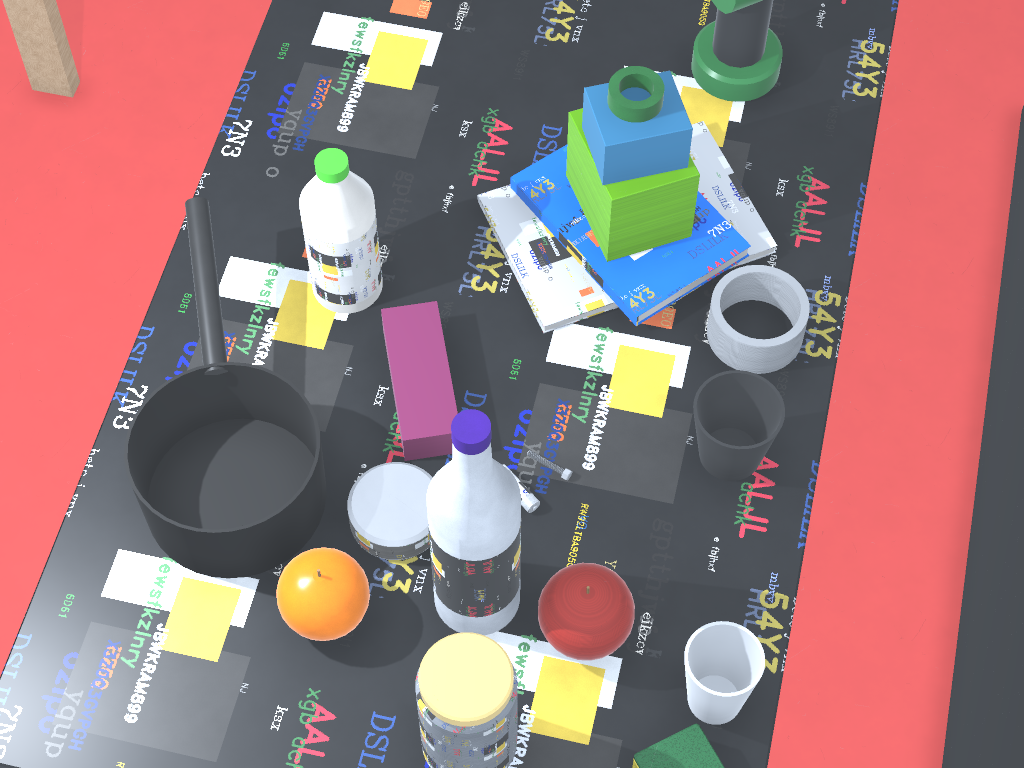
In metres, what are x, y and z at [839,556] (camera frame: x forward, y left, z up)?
(2.718, -0.473, -0.249)

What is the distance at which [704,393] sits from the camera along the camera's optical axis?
168.7 centimetres

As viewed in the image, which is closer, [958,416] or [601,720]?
[601,720]

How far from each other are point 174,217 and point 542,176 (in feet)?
4.262

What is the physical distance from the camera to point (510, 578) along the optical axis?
62.01 inches

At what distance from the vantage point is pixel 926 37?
3.230 metres

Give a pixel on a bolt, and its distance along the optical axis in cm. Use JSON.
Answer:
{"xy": [551, 465], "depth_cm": 172.3}

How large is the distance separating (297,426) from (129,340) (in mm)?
1257

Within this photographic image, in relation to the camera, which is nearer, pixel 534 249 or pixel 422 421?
pixel 422 421

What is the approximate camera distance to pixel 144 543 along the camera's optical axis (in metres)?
1.689

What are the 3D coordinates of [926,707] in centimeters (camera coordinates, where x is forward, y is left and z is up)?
(259.8, -57.3, -44.7)

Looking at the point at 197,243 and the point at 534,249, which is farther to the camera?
the point at 534,249

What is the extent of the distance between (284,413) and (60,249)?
1398 mm

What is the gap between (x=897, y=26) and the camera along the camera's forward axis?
3243 millimetres

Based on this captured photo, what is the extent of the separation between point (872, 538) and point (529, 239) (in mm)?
1083

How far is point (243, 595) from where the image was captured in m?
1.663

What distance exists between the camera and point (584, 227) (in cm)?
183.5

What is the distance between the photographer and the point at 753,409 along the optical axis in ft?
5.632
